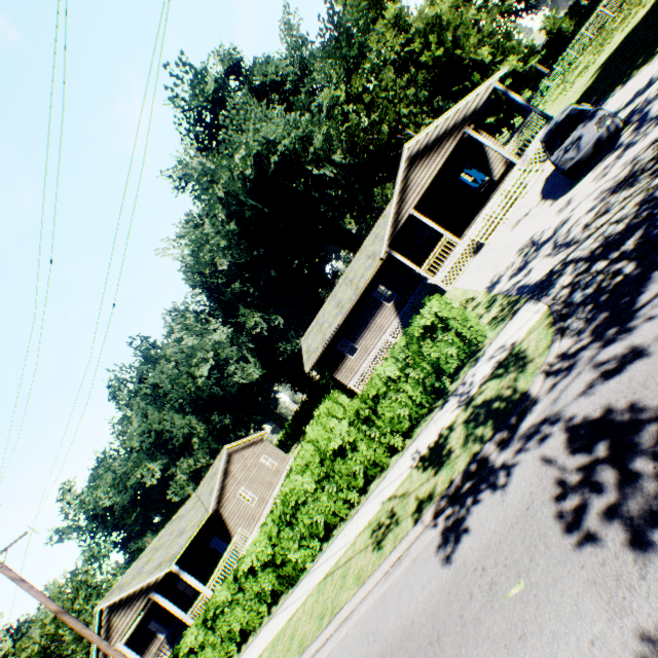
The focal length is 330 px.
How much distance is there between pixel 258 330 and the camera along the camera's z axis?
37.1 metres

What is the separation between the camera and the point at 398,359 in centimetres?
1040

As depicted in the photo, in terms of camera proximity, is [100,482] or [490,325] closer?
[490,325]

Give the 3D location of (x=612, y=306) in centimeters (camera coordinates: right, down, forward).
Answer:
(506, -40, 588)

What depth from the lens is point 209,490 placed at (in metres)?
25.3

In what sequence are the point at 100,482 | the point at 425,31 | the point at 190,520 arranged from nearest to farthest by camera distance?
the point at 190,520, the point at 425,31, the point at 100,482

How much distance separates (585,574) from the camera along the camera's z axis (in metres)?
3.66

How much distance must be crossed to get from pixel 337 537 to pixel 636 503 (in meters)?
9.35

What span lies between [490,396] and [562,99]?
28.7 meters

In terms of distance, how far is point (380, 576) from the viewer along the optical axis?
7297mm

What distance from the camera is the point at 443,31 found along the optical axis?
36.8m

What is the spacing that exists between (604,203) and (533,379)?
571 centimetres

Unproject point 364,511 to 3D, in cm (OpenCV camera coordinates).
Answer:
(110, 566, 1020)

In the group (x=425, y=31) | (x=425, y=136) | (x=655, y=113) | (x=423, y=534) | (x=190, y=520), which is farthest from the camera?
(x=425, y=31)

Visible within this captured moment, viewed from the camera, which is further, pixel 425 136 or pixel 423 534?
pixel 425 136

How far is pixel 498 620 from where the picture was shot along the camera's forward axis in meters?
4.25

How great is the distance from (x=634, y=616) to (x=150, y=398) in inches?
2594

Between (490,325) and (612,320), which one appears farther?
(490,325)

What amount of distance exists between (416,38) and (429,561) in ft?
153

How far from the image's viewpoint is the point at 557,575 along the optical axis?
3.92 m

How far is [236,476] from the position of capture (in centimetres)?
2723

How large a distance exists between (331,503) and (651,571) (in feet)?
31.2

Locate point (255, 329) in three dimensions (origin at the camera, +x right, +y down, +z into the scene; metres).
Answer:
(-8.64, 0.06, 38.69)
